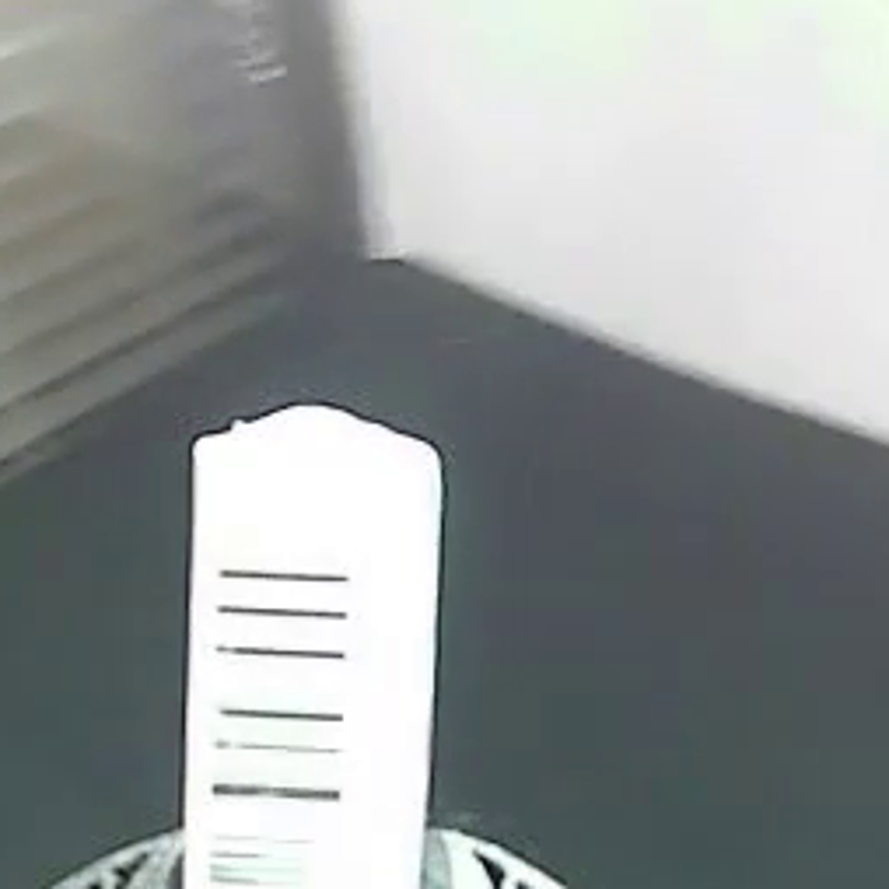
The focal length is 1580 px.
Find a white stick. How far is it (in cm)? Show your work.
Pixel: (292, 677)
Opposite edges: (184, 870), (418, 877)
Size in the image = √((418 − 184)² + (877 − 870)²) = 234 px
Real size ≈ 1.8 cm
Distance from the camera = focal length × real size / size in the image = 1580 × 1.8 / 234 = 12.2 cm
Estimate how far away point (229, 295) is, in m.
0.778
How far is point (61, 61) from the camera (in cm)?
67.1
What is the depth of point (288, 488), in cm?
12.1
